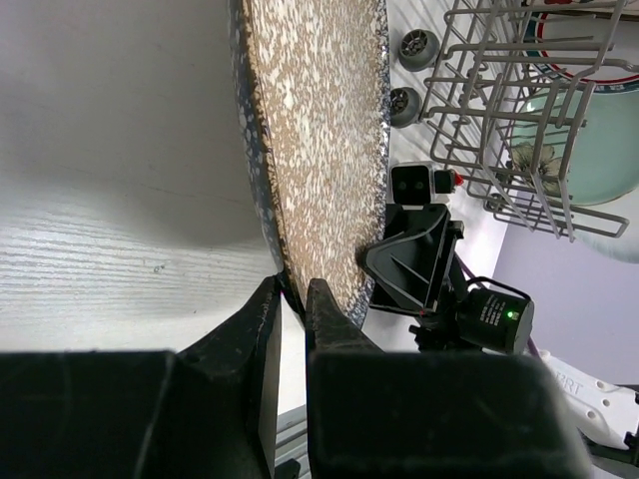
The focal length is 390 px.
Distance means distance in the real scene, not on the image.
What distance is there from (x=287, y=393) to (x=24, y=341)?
0.232 m

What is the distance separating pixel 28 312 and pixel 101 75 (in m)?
0.110

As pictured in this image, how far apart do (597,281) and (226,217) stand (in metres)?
0.991

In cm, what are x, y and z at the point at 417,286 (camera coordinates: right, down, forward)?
(8.8, 3.6, 32.4)

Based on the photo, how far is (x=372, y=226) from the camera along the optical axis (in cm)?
29.2

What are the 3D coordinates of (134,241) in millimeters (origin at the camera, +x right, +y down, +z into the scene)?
(-92, -1, 203)

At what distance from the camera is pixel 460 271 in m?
0.397

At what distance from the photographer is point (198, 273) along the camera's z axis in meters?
0.242

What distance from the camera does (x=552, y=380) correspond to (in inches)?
1.29

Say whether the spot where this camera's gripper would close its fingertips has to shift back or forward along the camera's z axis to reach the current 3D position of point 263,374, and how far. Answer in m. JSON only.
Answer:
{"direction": "back", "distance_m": 0.059}

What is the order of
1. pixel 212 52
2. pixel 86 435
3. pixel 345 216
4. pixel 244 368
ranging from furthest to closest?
pixel 345 216, pixel 212 52, pixel 244 368, pixel 86 435

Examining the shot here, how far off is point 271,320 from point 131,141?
0.133 metres

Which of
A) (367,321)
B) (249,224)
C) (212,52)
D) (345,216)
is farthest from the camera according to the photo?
(367,321)

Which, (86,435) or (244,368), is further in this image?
(244,368)

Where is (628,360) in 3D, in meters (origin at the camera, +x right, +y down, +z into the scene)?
(0.714, 0.265, 0.875)

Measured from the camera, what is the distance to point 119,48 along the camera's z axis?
0.564ft

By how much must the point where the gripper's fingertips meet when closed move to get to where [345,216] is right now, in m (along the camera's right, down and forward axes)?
(0.026, -0.034, 0.094)

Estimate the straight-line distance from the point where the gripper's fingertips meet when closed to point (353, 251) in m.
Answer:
0.116

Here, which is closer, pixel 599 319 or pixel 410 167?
pixel 410 167

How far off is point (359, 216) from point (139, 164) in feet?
0.465

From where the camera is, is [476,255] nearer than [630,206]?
No

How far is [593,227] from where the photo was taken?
0.605 metres

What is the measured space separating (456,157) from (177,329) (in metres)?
0.437

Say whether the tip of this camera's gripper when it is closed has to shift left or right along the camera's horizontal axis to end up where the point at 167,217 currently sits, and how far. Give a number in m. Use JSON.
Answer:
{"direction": "left", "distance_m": 0.074}

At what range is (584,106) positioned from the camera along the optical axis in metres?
0.262

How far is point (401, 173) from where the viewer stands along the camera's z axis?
39.3cm

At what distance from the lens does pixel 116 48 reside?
171 mm
